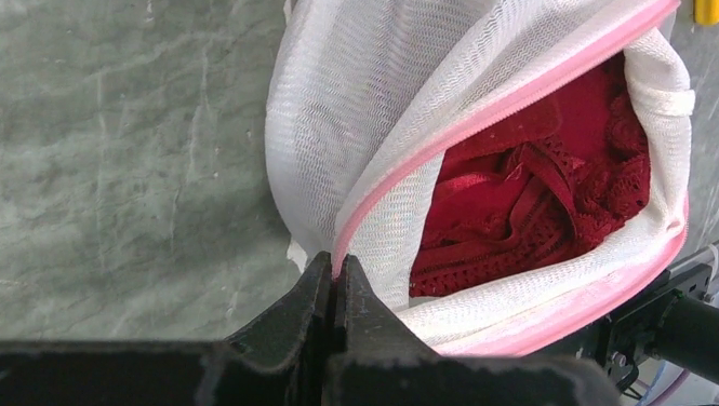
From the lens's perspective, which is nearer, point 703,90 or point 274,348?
point 274,348

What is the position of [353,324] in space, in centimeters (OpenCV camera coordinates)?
(-0.1, 2.3, 8.7)

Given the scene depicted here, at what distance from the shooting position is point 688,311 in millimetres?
409

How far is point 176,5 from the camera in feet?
0.49

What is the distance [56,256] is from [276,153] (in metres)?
0.08

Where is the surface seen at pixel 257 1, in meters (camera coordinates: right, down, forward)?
(-0.036, -0.071, 0.165)

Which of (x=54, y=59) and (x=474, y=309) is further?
(x=474, y=309)

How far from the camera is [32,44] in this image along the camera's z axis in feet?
0.43

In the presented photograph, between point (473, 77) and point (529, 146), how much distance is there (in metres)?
0.07

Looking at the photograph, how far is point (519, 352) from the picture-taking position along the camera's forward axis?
17.4cm

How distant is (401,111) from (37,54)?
10.7cm

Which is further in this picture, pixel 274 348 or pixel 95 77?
pixel 95 77

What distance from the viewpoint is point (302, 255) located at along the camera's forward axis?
20.1 cm

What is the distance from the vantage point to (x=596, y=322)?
375 mm

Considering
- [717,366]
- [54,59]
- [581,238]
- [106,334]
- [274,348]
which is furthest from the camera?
[717,366]

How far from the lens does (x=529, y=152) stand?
19.4 centimetres

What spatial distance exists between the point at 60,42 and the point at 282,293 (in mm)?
121

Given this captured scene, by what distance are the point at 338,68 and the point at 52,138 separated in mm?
90

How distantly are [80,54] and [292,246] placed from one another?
0.10m

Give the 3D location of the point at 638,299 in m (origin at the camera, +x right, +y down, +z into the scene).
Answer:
(0.246, 0.085, 0.407)

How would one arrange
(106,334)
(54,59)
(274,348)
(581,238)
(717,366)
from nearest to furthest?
1. (274,348)
2. (54,59)
3. (106,334)
4. (581,238)
5. (717,366)

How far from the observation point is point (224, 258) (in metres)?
0.18

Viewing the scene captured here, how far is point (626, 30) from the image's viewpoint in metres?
0.14
